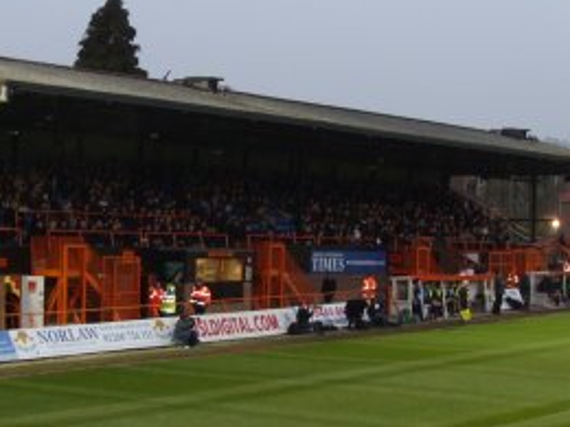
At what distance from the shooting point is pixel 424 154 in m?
66.9

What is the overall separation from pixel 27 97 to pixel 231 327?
10.4 metres

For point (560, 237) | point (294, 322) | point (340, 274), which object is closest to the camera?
point (294, 322)

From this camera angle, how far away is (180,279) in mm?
46828

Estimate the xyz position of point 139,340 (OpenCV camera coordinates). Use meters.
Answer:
(-4.64, 4.05, 40.90)

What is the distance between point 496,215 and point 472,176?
2.92 meters

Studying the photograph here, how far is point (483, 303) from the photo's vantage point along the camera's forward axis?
59806 millimetres

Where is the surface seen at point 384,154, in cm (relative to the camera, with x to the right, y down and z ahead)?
(495, -295, 6561)

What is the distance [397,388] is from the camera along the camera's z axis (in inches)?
1257

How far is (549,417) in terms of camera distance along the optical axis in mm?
27726

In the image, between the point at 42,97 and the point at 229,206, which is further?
the point at 229,206

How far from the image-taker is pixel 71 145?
52.2 metres

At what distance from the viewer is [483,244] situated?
67420 mm

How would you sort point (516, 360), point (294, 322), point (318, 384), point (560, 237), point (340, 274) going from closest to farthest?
point (318, 384) < point (516, 360) < point (294, 322) < point (340, 274) < point (560, 237)

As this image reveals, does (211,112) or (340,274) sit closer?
(211,112)

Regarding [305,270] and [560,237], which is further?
[560,237]

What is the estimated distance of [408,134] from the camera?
58264 millimetres

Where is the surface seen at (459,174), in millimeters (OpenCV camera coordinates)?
(9786, -2208, 74353)

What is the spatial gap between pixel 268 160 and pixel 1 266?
22.9m

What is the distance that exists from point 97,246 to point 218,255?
549 cm

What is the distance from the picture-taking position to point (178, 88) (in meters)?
57.4

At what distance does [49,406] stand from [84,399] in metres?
1.26

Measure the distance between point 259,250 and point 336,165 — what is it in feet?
51.7
